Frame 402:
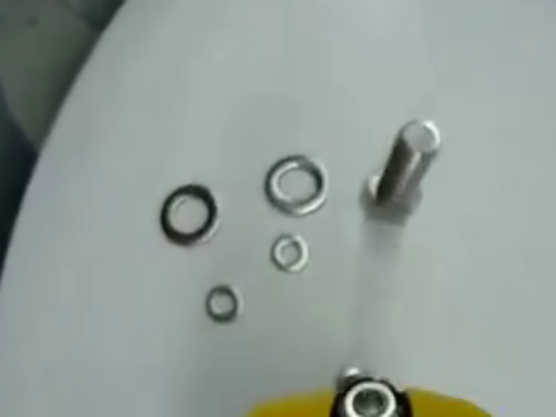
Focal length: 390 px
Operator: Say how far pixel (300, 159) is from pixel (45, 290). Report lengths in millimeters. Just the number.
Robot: 178
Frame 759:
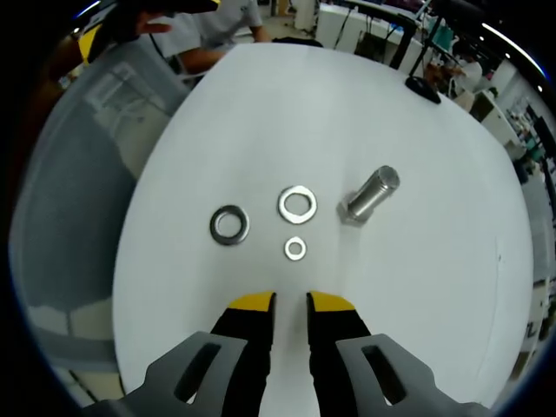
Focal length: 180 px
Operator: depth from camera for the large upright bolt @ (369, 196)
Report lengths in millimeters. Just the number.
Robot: 118
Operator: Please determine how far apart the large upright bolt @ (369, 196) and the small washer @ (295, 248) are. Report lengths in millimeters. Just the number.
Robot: 72
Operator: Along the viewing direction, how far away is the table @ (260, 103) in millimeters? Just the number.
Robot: 210
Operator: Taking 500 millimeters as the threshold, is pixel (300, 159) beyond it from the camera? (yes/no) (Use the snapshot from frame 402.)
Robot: no
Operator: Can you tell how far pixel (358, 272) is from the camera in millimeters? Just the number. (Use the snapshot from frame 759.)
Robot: 143
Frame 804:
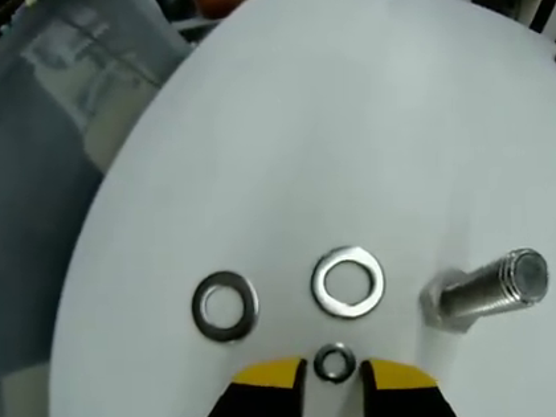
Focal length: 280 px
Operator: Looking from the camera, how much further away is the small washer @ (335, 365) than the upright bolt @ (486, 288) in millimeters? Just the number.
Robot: 41
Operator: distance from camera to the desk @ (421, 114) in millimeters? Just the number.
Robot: 163
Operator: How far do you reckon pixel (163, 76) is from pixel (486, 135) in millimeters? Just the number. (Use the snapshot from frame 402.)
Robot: 223
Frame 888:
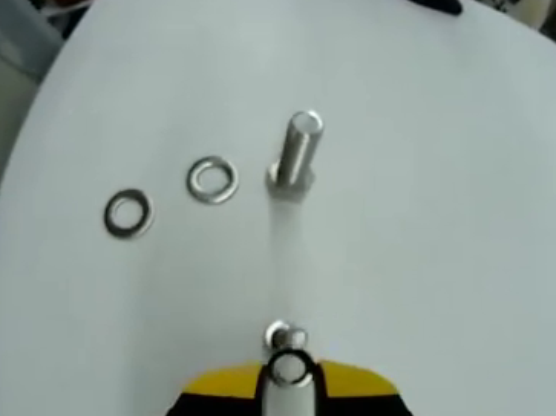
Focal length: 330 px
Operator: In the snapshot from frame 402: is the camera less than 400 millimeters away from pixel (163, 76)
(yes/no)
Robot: yes
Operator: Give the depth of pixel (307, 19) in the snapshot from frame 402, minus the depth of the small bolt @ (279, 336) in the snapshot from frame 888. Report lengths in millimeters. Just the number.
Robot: 90
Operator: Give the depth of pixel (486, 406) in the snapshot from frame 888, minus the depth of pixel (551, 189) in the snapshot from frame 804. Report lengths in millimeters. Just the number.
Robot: 47
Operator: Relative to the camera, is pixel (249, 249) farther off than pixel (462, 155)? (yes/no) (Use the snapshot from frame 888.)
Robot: no
